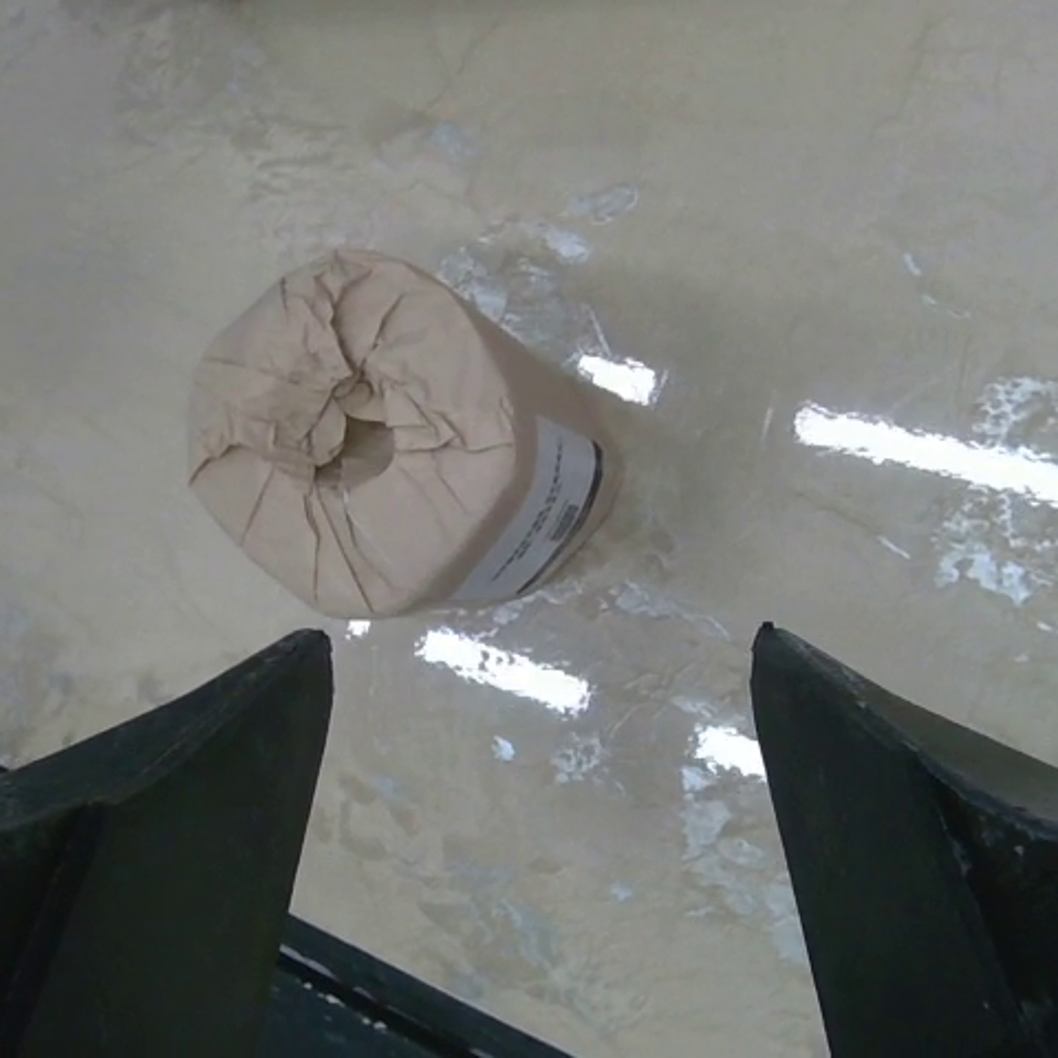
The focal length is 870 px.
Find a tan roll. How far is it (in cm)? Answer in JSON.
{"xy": [393, 457], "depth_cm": 24.2}
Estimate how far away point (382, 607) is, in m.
0.242
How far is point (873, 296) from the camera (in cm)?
30.5
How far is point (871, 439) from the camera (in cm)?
30.5
